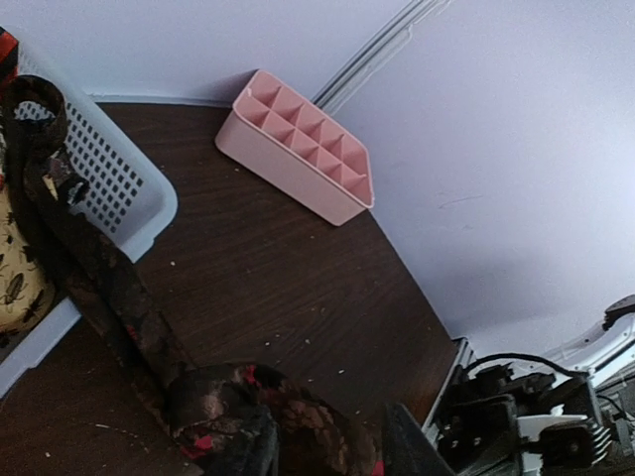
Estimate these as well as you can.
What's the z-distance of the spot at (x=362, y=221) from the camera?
About 73.4 cm.
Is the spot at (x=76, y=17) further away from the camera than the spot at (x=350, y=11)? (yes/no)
No.
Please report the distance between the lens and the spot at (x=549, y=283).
About 64.6 cm.
